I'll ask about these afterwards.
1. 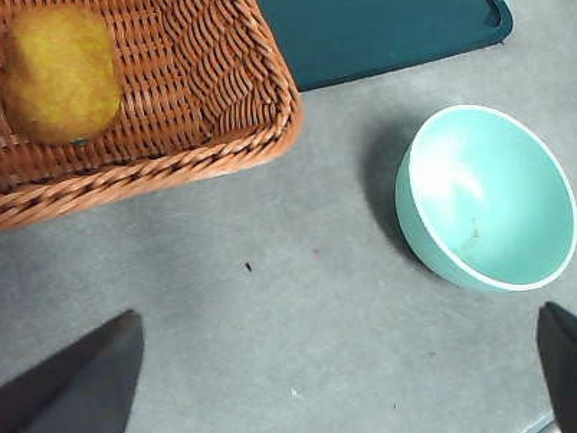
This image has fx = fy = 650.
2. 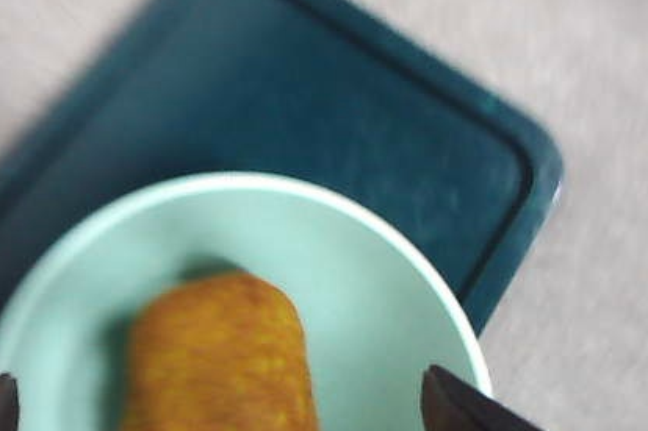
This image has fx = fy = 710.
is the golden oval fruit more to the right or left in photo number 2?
Left.
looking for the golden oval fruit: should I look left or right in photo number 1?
Left.
